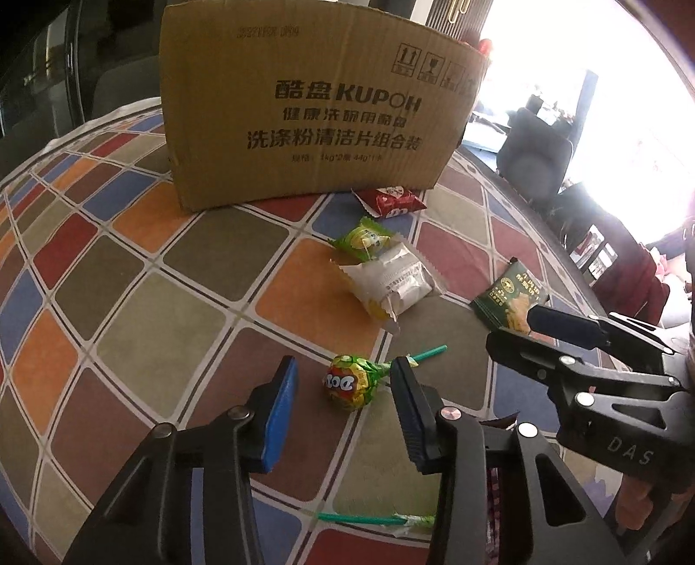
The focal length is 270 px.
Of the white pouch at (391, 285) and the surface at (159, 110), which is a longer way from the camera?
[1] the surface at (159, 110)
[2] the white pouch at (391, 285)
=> 1
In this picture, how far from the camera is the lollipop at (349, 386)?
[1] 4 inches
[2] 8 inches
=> 1
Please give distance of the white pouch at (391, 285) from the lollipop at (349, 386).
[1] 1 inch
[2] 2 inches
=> 2
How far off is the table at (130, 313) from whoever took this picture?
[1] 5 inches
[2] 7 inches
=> 1
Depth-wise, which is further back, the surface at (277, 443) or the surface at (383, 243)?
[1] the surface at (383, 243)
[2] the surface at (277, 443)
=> 1
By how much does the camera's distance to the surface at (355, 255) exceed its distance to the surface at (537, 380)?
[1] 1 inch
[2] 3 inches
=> 2
